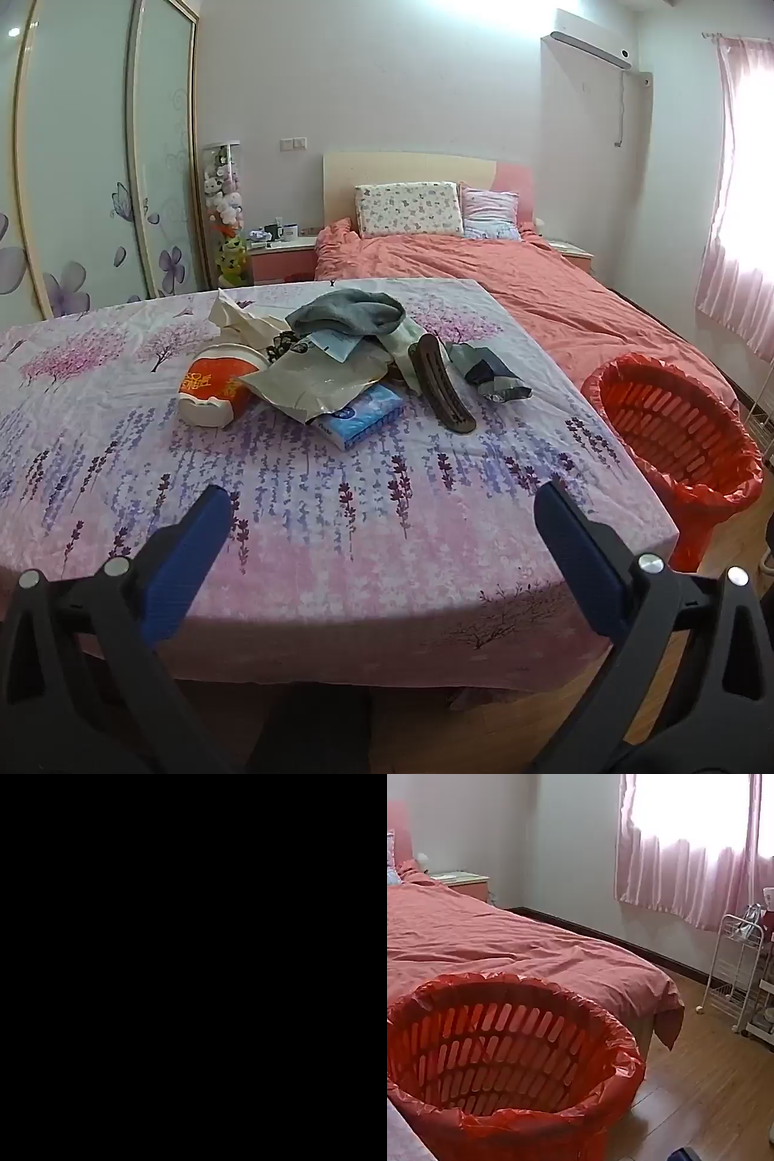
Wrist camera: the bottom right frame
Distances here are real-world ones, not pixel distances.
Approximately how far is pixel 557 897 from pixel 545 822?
0.632 meters

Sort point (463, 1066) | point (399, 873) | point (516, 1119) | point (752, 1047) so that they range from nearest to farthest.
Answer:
1. point (516, 1119)
2. point (463, 1066)
3. point (752, 1047)
4. point (399, 873)

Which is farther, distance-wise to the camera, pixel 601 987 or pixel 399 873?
pixel 399 873

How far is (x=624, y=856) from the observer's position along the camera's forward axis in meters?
2.749

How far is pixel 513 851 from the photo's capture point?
3322mm

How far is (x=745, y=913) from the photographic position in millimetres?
2107

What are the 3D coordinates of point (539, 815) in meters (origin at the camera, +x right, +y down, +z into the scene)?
(-0.293, -1.268, 3.226)

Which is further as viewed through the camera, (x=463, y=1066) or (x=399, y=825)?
(x=399, y=825)

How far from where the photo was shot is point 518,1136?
0.912ft

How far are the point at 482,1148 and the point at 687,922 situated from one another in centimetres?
251.3

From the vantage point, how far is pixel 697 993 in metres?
2.448

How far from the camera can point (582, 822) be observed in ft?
9.819

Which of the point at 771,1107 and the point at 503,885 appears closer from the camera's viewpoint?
the point at 771,1107

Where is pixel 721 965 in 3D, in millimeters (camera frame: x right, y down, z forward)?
(887, -36, 2471)

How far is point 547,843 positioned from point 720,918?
156.3 centimetres

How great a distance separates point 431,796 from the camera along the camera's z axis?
2.603 metres

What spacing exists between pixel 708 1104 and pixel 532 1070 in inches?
44.97

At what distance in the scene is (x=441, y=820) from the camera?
2.733 metres

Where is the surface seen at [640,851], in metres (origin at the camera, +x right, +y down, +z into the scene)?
(0.417, -0.778, 2.646)

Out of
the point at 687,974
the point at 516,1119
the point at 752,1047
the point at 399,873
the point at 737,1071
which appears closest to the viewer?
the point at 516,1119

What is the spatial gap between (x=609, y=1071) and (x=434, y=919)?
4.757 ft

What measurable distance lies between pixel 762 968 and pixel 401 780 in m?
2.489

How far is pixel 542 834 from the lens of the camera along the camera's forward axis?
10.641ft
